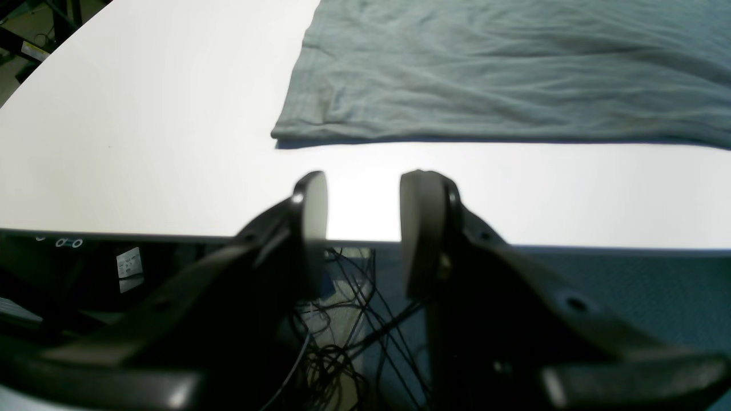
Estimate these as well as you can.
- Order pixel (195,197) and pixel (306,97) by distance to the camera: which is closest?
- pixel (195,197)
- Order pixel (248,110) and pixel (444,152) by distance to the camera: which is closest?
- pixel (444,152)
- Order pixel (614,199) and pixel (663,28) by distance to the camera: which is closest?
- pixel (614,199)
